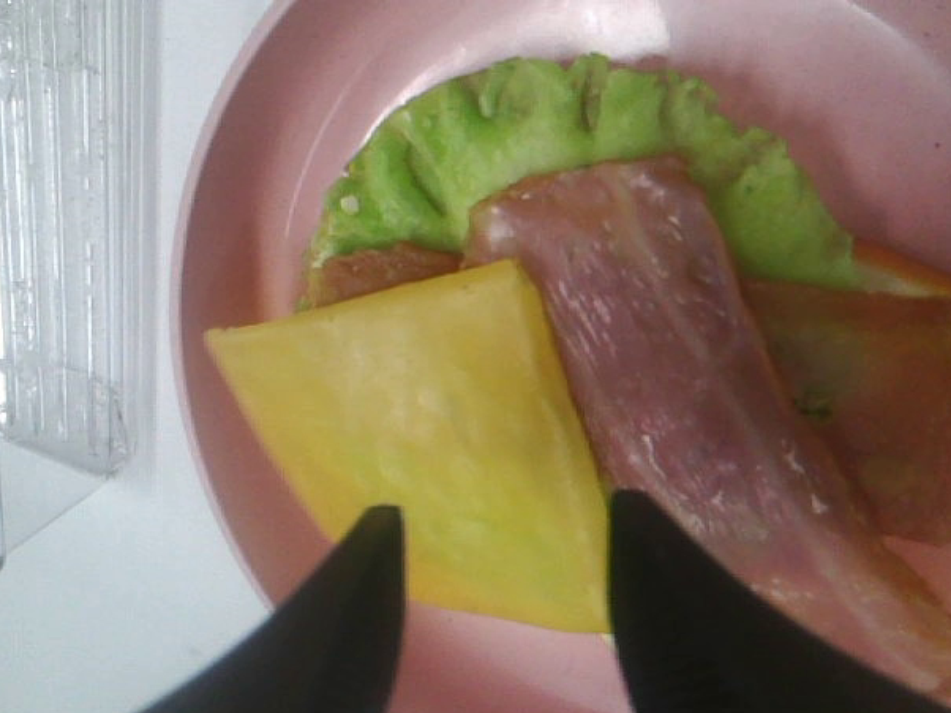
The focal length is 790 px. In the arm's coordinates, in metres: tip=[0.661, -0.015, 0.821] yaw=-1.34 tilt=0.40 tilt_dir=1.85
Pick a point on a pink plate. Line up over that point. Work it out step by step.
Pink plate: pixel (879, 87)
Where the gripper would land: (565, 443)
Gap right in the image ≈ 0.045 m
Gap up in the image ≈ 0.065 m
Image right, in the arm's axes = (cos(yaw), sin(yaw)) = (cos(-1.34), sin(-1.34)) = (0.229, -0.973)
Image up, in the arm's axes = (-sin(yaw), cos(yaw)) = (0.973, 0.229)
Move = gap right * image right + gap up * image up = 0.045 * (0.229, -0.973) + 0.065 * (0.973, 0.229) = (0.074, -0.029) m
Target = tip + move = (0.661, -0.015) + (0.074, -0.029) = (0.735, -0.044) m
Length of the move = sqrt(0.074^2 + (-0.029)^2) = 0.079 m
Lined up already (within 0.02 m)? 0.079 >= 0.02, so no
